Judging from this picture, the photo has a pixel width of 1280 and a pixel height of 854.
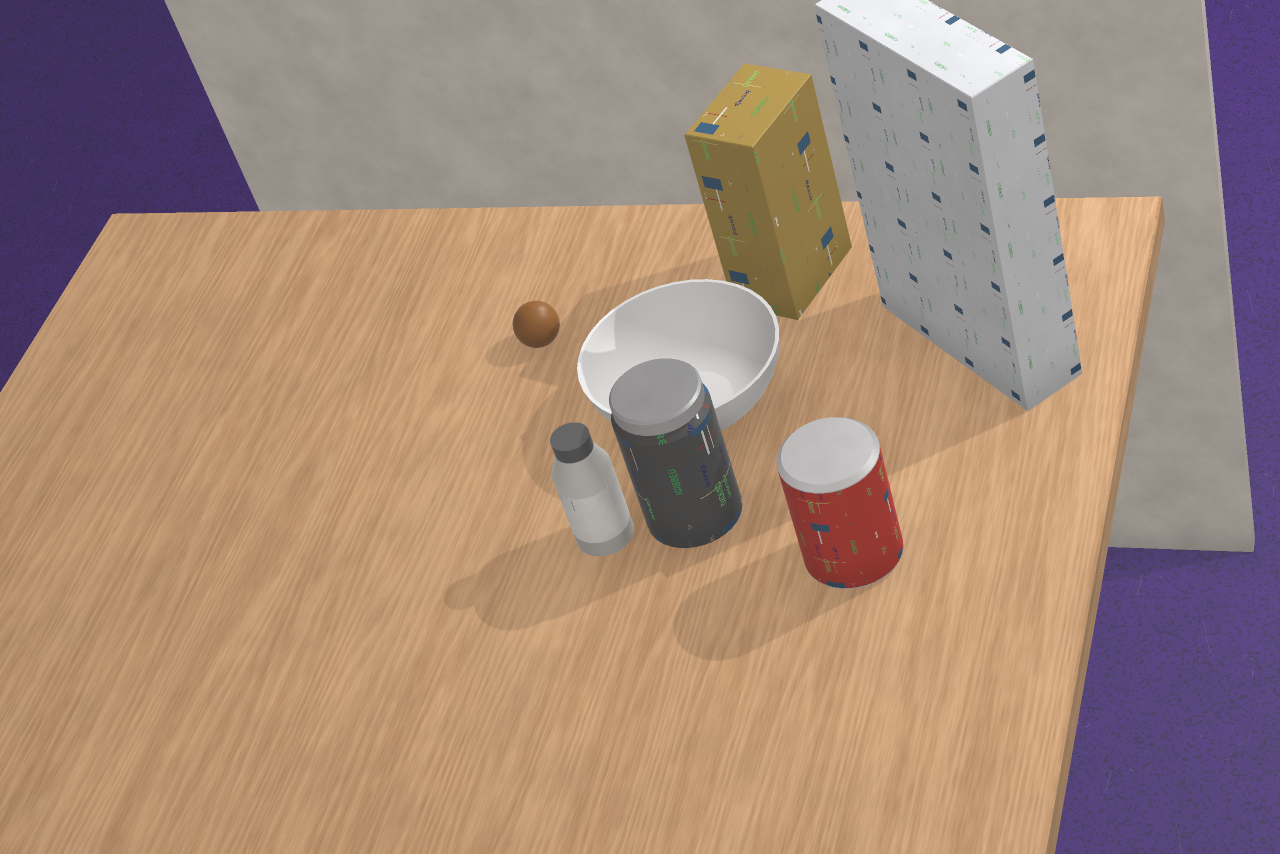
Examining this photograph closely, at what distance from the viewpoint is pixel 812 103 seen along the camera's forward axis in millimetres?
1863

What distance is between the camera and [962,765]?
1.563 meters

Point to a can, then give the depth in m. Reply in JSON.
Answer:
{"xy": [840, 502], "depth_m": 1.632}

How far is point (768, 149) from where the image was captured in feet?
5.977

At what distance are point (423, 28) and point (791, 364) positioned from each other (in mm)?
645

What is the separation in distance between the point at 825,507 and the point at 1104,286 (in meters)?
0.371

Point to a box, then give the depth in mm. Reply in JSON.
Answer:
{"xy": [770, 187], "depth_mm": 1837}

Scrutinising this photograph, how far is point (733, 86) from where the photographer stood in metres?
1.864

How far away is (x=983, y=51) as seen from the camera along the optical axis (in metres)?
1.617

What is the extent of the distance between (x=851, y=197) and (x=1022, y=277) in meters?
0.639

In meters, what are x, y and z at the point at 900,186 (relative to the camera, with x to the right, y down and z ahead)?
(0.195, -0.180, 1.754)

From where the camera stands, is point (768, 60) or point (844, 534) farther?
point (768, 60)

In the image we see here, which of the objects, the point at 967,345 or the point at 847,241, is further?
the point at 847,241

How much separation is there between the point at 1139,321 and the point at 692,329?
35.7 cm

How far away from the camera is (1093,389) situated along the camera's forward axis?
178.4 cm

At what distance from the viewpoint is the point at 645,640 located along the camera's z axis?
1.712 meters

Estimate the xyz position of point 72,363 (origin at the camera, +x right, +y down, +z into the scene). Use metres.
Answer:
(-0.514, -0.058, 2.121)

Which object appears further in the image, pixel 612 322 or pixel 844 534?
pixel 612 322

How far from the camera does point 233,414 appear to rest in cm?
201.3
